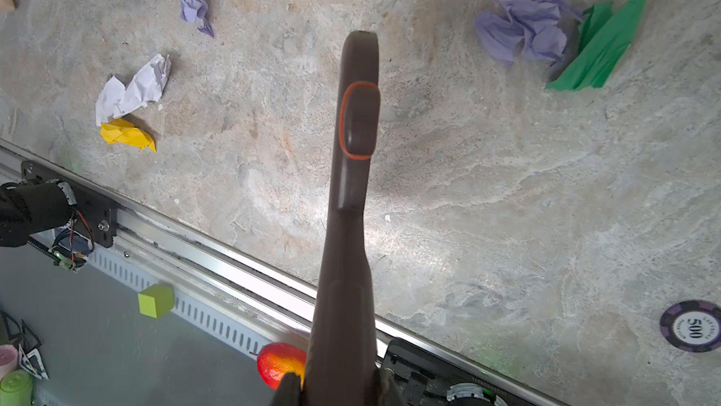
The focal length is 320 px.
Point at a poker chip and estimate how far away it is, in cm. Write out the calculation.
Location: (695, 324)
Opposite edges: (695, 300), (695, 352)
Apparent size = 352 - 300 = 52 px
Physical size ≈ 3.9 cm
Distance = focal length × physical size / apparent size = 320 × 3.9 / 52 = 24.0 cm
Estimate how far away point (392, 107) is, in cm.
30.0
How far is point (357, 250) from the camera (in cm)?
12.0
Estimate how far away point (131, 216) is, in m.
0.460
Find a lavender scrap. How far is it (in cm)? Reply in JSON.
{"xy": [195, 7], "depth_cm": 32.9}
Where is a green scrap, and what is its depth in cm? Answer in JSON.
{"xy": [609, 29], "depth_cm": 21.3}
